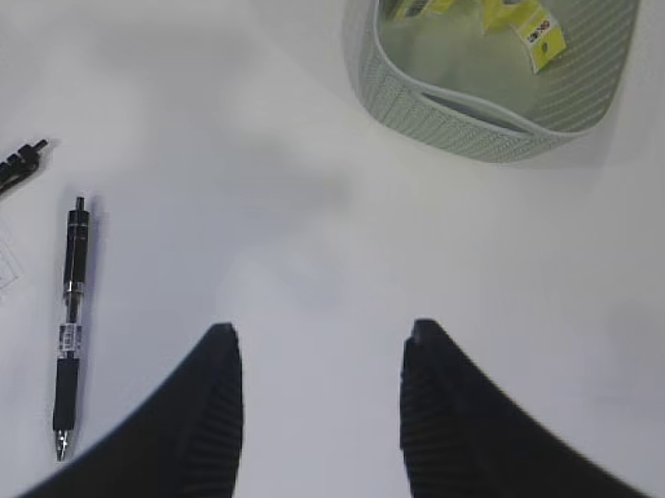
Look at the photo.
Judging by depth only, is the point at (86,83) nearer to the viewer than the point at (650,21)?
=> Yes
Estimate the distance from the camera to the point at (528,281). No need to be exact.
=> The camera is 17 inches from the point at (528,281).
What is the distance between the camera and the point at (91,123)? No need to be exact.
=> 16 inches.
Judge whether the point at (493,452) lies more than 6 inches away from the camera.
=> No
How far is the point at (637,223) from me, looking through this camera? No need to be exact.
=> Maybe 18 inches.
